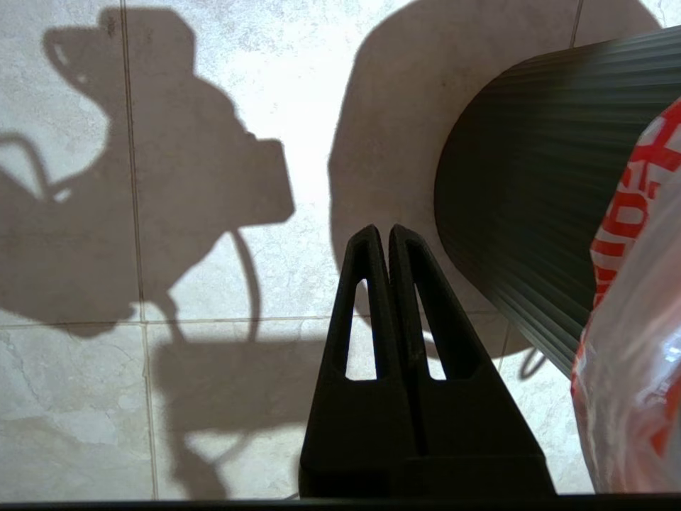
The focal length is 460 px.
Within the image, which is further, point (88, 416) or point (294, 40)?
point (88, 416)

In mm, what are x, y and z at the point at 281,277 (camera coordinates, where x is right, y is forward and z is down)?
(-46, 351, 17)

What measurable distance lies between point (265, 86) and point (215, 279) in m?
0.141

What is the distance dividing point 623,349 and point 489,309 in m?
0.294

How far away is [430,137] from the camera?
1.113ft

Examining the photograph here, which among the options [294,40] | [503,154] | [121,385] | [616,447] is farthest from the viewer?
[121,385]

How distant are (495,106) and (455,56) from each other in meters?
0.060

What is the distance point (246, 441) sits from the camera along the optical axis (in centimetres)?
39.5

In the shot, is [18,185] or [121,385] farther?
[121,385]

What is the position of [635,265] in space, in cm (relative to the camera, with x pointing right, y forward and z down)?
(7.7, 12.0, 0.2)

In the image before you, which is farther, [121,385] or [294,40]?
[121,385]

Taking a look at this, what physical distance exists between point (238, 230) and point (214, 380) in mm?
127

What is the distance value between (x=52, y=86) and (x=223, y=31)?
0.109m

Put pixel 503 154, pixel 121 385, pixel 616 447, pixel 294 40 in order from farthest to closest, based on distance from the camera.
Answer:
pixel 121 385
pixel 294 40
pixel 503 154
pixel 616 447

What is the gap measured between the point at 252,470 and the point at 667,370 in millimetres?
372

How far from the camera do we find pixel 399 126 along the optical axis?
33.3cm

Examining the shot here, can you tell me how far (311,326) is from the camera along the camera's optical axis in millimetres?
370

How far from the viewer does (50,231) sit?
0.306m

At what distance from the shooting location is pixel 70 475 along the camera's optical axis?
373mm

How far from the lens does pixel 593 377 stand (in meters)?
0.133

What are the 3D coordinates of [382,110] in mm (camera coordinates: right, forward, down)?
(29, 326, -103)

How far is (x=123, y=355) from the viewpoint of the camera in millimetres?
346

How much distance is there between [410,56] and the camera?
319mm
